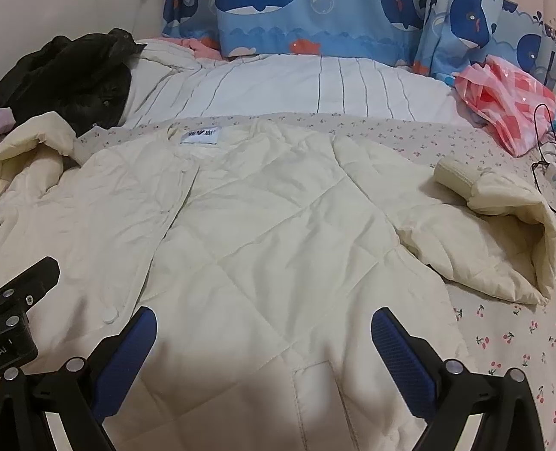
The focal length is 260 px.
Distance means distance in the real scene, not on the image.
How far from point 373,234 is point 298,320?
105mm

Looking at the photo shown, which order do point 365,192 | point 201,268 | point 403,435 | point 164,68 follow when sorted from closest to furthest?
point 403,435
point 201,268
point 365,192
point 164,68

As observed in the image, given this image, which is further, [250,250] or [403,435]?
[250,250]

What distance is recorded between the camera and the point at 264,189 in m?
0.283

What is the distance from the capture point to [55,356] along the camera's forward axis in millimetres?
128

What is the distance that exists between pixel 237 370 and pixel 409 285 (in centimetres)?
14.5

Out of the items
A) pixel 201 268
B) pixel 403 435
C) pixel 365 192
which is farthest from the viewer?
pixel 365 192

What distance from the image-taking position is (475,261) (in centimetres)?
19.4

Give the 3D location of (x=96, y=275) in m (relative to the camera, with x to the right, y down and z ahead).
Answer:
(-0.161, 0.044, 0.191)

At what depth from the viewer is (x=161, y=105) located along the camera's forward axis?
1.761 ft

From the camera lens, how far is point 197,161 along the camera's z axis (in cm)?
34.5

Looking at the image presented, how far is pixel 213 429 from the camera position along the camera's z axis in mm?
118

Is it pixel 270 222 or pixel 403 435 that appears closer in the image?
pixel 403 435

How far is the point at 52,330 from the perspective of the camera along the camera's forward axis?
5.67 inches

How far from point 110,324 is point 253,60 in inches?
30.51

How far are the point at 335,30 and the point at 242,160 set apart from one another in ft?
2.182

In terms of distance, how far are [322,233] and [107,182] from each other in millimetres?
295

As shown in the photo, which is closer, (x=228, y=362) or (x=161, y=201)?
(x=228, y=362)

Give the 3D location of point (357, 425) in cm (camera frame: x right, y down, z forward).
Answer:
(5.0, 11.8, 11.8)

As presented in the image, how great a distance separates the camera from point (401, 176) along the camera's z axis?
0.290m

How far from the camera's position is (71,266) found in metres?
0.199

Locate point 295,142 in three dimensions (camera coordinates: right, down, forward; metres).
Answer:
(0.026, -0.118, 0.361)

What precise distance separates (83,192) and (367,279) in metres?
0.365
